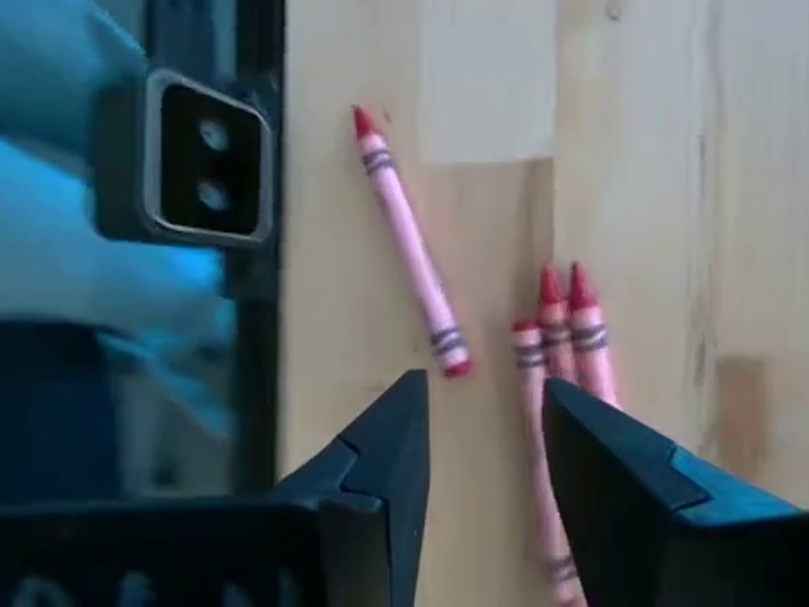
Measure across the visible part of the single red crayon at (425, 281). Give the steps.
Real span ≈ 9.4 cm
Edges: (360, 106), (461, 376)
Span in the image = √((461 - 360)² + (376 - 106)²) = 288 px
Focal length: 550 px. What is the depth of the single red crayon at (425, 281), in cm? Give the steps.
Depth = focal length · real span / span in the image = 550 · 9.4 / 288 = 18.0 cm
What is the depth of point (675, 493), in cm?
6.3
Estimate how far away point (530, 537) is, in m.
0.164
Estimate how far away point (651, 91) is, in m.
0.152
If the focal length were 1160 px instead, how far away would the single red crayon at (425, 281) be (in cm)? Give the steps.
Depth = focal length · real span / span in the image = 1160 · 9.4 / 288 = 37.9 cm
